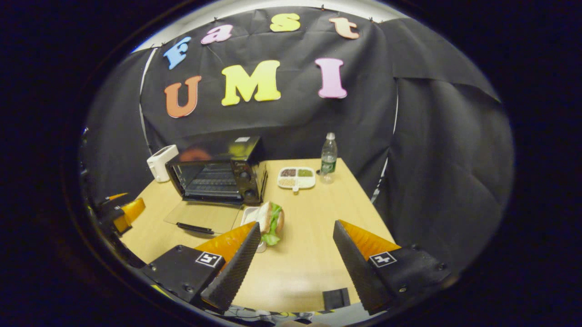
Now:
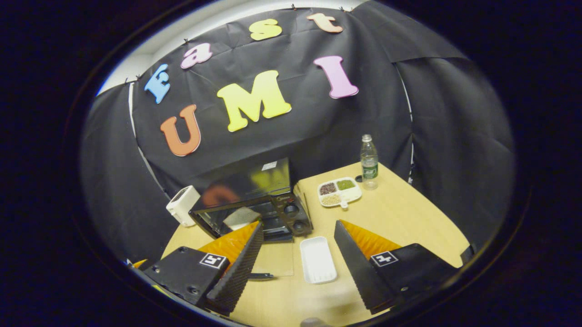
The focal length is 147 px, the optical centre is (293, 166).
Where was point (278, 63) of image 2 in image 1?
[283, 55]
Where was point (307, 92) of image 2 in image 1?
[298, 86]
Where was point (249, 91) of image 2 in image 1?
[249, 74]
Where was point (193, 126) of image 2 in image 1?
[193, 94]
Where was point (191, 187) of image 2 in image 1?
[174, 146]
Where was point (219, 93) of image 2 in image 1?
[223, 71]
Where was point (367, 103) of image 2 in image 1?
[353, 109]
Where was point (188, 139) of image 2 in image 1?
[185, 104]
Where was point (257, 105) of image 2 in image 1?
[252, 88]
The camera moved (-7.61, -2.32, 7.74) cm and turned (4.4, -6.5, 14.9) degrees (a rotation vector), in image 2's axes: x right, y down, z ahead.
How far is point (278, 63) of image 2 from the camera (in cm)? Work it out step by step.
In image 1: (283, 55)
Lens distortion: too large to triangulate
Depth by eye ≈ 56.9 cm
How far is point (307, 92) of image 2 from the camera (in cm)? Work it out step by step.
In image 1: (298, 86)
Lens distortion: too large to triangulate
Depth by eye ≈ 62.6 cm
